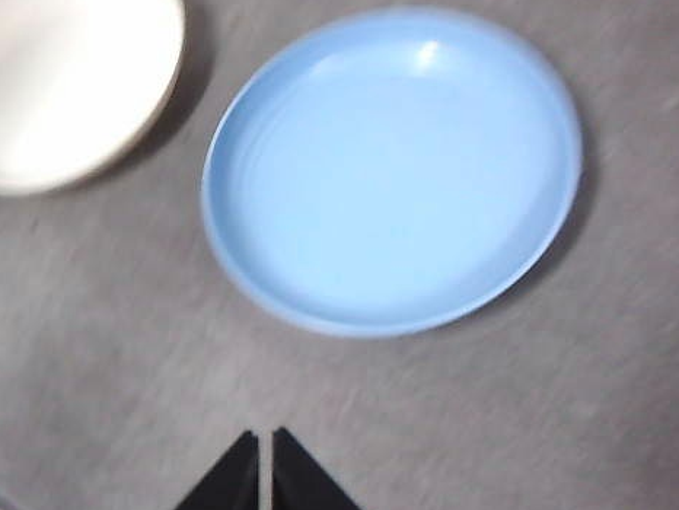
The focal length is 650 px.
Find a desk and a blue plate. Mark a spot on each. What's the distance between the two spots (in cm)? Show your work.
Desk: pixel (77, 385), depth ≈ 39.2 cm
Blue plate: pixel (395, 168), depth ≈ 37.4 cm
Gap in the image plane ≈ 22.5 cm
Depth gap = 39.2 - 37.4 = 1.8 cm
Distance = √(gap in the image plane² + depth gap²) = √(22.5² + 1.8²) = 22.6 cm
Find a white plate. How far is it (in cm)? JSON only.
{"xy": [57, 69], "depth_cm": 48.0}
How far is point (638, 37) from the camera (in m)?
0.365
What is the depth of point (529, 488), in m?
0.304
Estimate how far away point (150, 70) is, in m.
0.451
